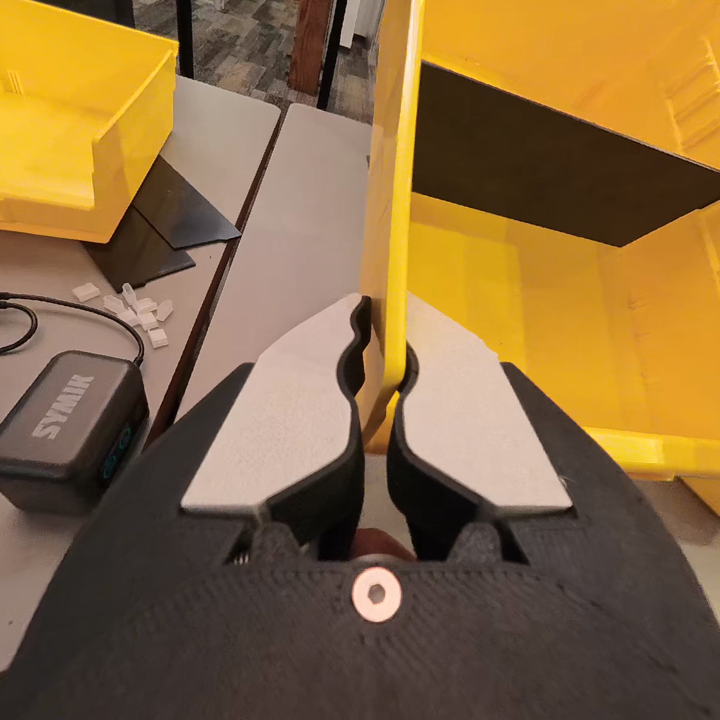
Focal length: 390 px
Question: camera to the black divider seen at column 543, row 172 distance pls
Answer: 19.2 cm

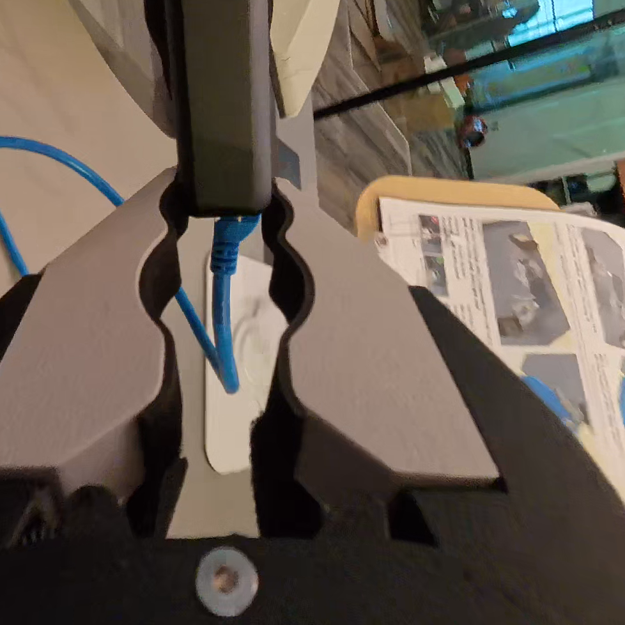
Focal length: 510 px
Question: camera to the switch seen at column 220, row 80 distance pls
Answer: 9.8 cm

